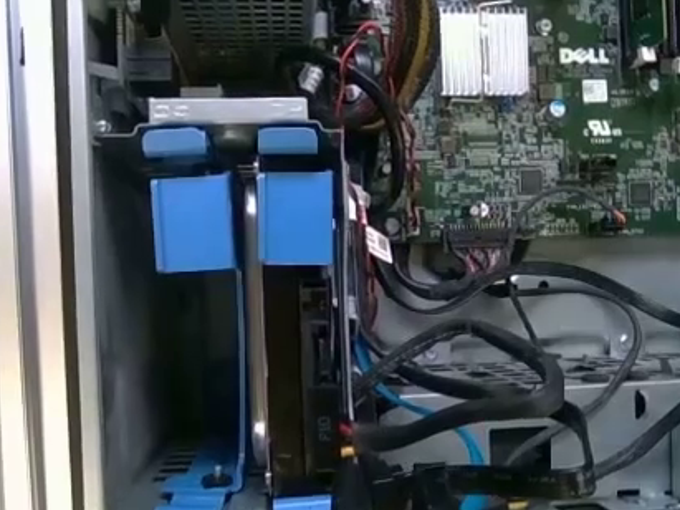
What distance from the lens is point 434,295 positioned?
0.323 meters

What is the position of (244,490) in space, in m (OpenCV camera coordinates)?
(-0.031, 0.075, 0.205)

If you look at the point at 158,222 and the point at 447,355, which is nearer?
the point at 158,222

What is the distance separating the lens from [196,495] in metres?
0.193

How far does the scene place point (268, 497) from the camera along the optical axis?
0.643ft

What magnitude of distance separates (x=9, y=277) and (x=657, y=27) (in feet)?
1.110

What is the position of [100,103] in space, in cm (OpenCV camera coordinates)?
(-6.6, -4.1, 18.2)

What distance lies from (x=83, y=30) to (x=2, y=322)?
20.3 cm

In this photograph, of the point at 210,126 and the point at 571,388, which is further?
the point at 571,388

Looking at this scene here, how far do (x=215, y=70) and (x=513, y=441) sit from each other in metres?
0.209

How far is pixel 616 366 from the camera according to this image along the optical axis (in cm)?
29.2

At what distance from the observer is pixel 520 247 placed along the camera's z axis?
0.340 meters

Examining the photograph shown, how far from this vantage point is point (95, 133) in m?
0.176

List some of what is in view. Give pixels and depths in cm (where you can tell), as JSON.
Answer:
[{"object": "green motherboard", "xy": [553, 101], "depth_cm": 33.1}, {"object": "blue wire", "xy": [474, 442]}, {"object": "disk", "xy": [288, 360], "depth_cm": 18.9}]

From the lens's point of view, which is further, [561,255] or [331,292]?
[561,255]

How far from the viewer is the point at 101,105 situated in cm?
18.3

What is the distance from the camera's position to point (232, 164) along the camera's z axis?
193 millimetres

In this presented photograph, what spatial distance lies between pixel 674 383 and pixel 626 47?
17.7 cm
